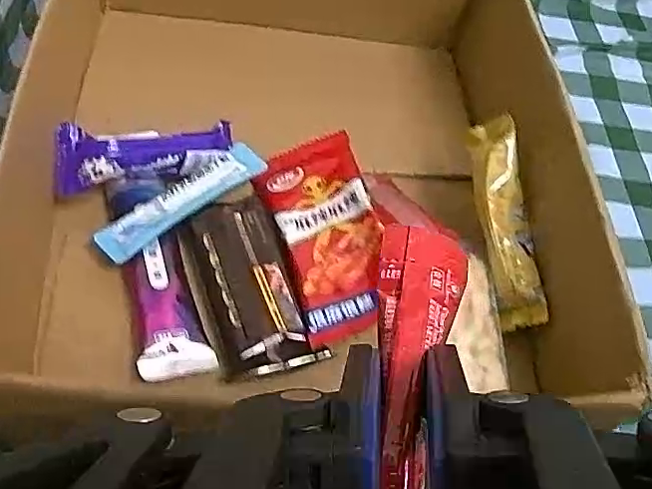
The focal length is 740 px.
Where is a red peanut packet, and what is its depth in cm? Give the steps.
Pixel: (328, 235)
Edge pixels: (287, 253), (379, 221)
Apparent span = sqrt((379 - 287)**2 + (253 - 221)**2) = 97 px
Actual span ~ 5.2 cm
Distance = focal length * actual span / apparent span = 740 * 5.2 / 97 = 39.7 cm
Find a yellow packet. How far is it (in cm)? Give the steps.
Pixel: (507, 235)
Edge pixels: (487, 120), (524, 329)
Apparent span = sqrt((524 - 487)**2 + (329 - 120)**2) = 212 px
Actual span ~ 12.2 cm
Distance = focal length * actual span / apparent span = 740 * 12.2 / 212 = 42.6 cm
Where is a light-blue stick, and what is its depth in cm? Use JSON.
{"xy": [183, 205], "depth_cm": 38.4}
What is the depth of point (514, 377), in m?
0.389
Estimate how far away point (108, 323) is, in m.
0.347
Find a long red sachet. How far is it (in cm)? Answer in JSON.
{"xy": [418, 294], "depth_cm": 14.8}
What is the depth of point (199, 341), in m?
0.347
